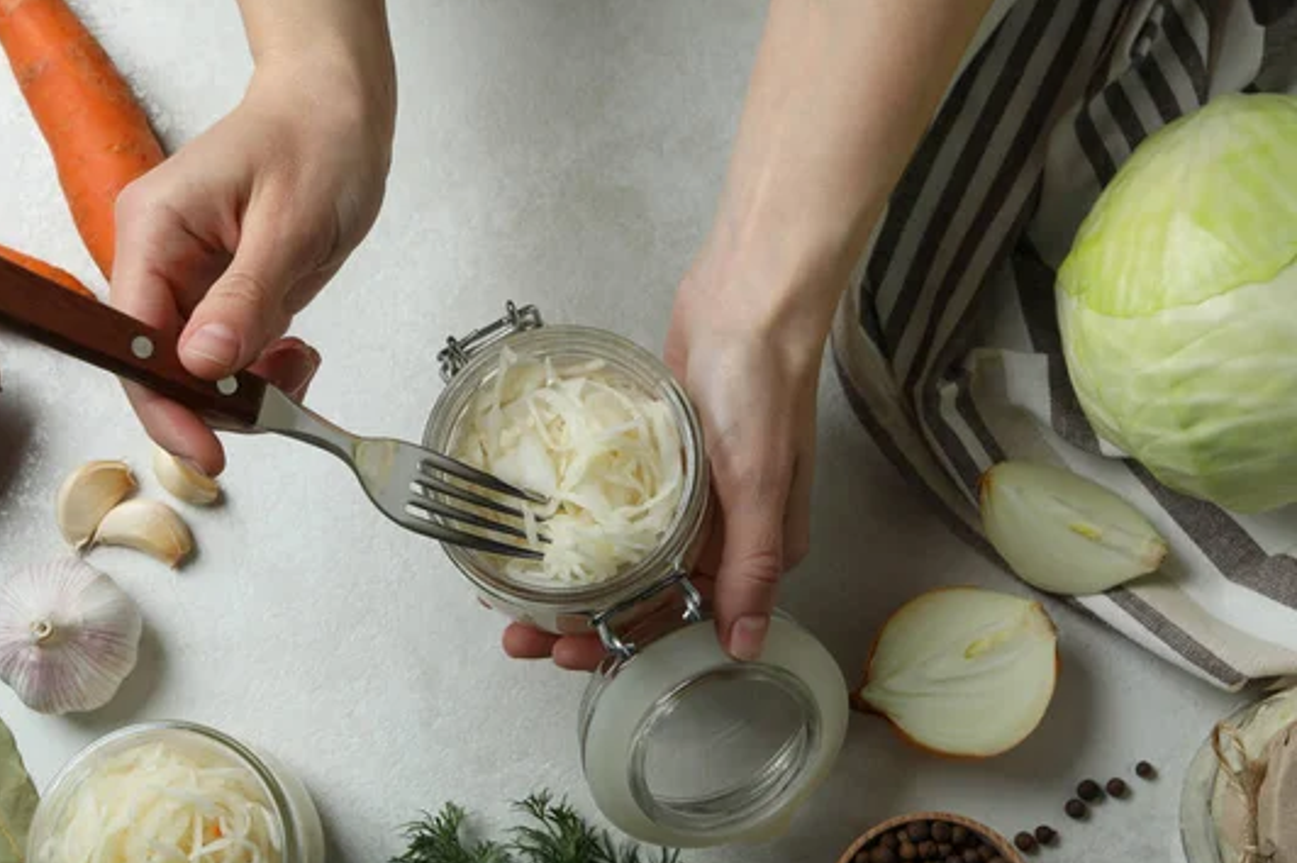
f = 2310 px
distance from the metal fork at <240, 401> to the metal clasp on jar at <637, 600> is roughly fourteen centimetres
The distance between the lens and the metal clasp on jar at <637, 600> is seventy-one centimetres.
